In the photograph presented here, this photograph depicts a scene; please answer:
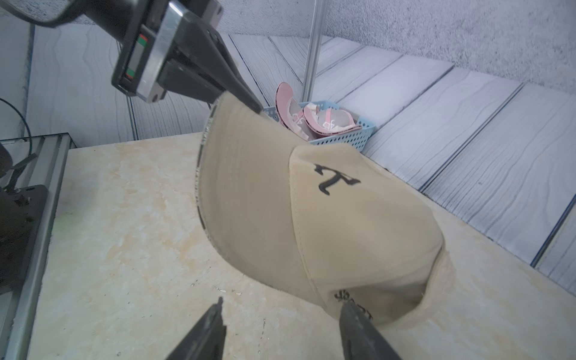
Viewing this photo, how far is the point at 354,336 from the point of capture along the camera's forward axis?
0.075m

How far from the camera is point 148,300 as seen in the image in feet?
0.815

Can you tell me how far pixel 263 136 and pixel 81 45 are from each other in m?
0.534

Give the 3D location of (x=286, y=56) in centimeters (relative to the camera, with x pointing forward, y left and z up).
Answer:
(66.2, -1.0, 41.6)

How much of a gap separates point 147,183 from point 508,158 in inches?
27.47

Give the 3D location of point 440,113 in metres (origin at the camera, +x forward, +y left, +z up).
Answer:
(0.457, -0.357, 0.167)

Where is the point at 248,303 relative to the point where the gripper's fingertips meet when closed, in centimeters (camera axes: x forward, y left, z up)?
(16.4, 4.6, -8.3)

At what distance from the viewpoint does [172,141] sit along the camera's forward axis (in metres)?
0.512

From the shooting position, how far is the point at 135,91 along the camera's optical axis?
0.150 m

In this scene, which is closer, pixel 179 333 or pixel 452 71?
pixel 179 333

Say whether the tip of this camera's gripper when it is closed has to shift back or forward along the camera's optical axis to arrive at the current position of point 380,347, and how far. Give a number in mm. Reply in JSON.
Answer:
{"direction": "back", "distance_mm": 30}

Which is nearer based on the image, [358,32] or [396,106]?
[396,106]

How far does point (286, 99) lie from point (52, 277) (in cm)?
48.3

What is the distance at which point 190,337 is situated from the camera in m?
0.070

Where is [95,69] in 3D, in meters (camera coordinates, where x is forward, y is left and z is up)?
(0.442, 0.413, 0.250)

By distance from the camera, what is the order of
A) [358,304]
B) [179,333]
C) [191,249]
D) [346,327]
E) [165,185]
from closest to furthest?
[346,327] < [358,304] < [179,333] < [191,249] < [165,185]

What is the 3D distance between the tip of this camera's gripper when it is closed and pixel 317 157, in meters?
0.110

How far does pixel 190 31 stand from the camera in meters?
0.135

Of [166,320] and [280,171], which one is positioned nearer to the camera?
[280,171]

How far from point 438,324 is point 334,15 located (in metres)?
0.816

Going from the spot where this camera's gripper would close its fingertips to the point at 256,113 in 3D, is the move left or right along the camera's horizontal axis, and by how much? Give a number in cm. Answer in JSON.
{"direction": "left", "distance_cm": 2.3}

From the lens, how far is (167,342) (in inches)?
8.70

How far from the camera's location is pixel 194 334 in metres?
0.071

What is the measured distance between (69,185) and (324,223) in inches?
18.84

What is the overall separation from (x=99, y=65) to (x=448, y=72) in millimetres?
772

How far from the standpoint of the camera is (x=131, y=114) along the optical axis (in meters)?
0.518

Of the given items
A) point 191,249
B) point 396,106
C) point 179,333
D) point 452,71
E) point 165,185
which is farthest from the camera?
point 396,106
